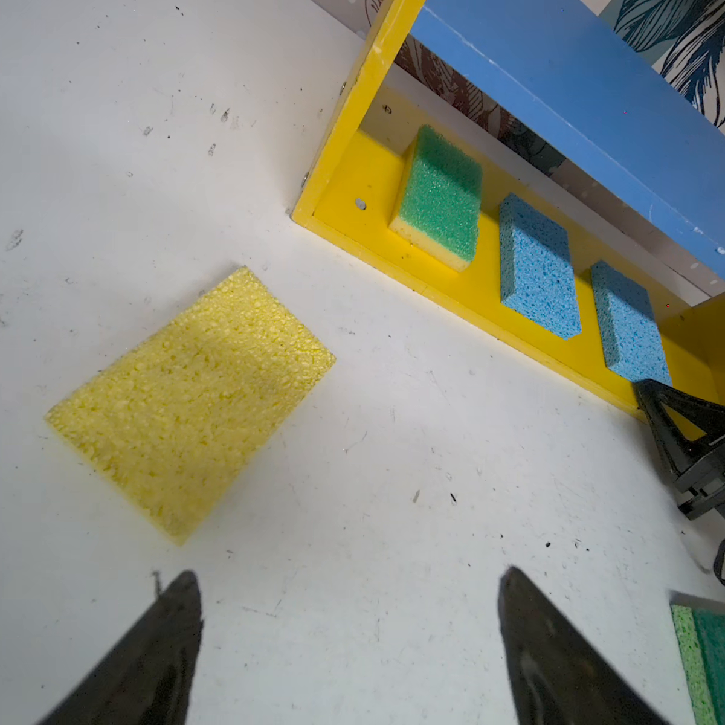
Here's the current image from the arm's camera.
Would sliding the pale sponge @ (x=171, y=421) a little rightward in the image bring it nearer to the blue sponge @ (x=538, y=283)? yes
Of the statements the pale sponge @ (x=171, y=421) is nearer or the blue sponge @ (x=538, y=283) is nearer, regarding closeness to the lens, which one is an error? the blue sponge is nearer
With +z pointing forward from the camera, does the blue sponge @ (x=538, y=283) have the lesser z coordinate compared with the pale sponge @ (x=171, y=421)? no
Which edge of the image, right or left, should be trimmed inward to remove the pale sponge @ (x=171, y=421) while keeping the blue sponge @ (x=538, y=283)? left
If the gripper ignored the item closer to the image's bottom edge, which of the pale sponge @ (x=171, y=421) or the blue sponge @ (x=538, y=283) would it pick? the blue sponge
